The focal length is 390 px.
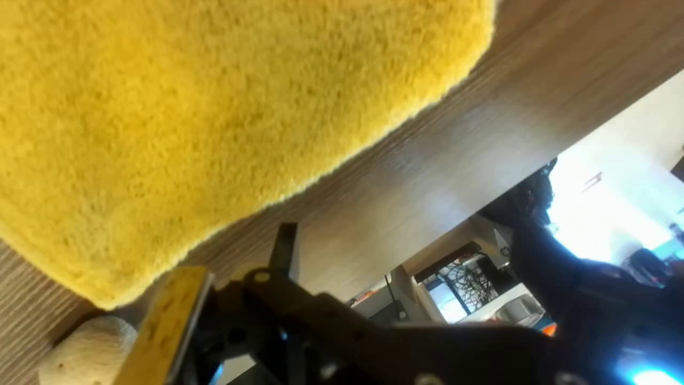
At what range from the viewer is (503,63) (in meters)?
0.183

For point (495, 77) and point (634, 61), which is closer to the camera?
point (495, 77)

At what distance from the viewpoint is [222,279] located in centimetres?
22.7

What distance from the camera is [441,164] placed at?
0.227 metres

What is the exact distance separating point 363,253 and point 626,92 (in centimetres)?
19.8

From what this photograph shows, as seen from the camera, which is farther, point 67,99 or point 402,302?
point 402,302

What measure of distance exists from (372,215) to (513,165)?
4.13 inches

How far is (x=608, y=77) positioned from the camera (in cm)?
22.9

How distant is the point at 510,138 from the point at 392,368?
0.194 meters

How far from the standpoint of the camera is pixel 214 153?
14.6cm

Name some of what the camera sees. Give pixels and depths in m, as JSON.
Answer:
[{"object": "yellow cloth", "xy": [213, 133], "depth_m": 0.141}]

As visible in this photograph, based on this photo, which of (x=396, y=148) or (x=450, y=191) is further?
(x=450, y=191)

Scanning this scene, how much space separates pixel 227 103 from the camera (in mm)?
135

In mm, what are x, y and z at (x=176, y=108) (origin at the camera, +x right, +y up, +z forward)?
(-56, 28, 131)

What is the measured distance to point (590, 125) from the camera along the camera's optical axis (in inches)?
10.44

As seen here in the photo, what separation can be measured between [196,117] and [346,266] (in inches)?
6.67

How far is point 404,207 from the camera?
0.809 ft

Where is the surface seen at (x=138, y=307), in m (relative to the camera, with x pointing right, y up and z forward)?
(-0.111, -0.062, 0.213)
